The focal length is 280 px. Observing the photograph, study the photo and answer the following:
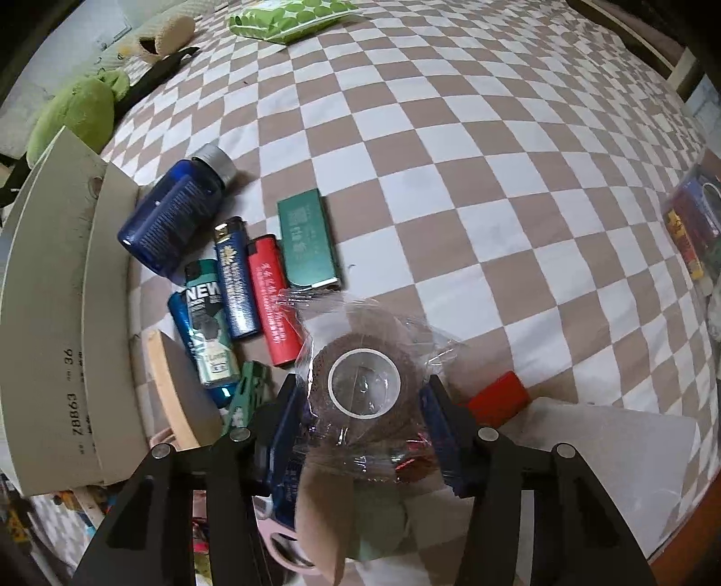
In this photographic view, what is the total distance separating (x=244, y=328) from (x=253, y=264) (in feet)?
0.126

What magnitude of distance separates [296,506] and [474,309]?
0.141 m

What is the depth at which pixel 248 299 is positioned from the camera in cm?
15.1

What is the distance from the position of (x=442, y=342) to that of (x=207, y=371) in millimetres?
126

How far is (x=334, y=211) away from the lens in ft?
0.541

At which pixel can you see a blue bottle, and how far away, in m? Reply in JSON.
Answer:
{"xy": [174, 217], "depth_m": 0.137}

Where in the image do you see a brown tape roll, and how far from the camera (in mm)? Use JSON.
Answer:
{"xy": [363, 377], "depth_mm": 111}

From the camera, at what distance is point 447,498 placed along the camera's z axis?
0.123 m

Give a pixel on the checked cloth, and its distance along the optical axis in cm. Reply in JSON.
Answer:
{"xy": [451, 180], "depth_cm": 16.1}

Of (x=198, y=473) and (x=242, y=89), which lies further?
(x=242, y=89)

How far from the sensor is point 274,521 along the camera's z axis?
0.118m

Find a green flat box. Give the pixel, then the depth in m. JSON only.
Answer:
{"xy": [309, 246], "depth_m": 0.154}

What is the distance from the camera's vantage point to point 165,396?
0.391ft

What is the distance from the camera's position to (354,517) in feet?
0.378

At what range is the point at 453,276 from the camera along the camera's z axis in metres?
0.148

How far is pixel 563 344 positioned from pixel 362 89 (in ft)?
0.822

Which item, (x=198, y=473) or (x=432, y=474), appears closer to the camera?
(x=198, y=473)

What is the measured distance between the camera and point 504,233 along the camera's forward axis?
5.92 inches

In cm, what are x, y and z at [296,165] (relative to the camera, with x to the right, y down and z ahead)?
(-4.8, -10.4, 17.7)

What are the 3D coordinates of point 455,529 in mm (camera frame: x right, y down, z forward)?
(53, 127, 117)

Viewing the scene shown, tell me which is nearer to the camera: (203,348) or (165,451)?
(165,451)
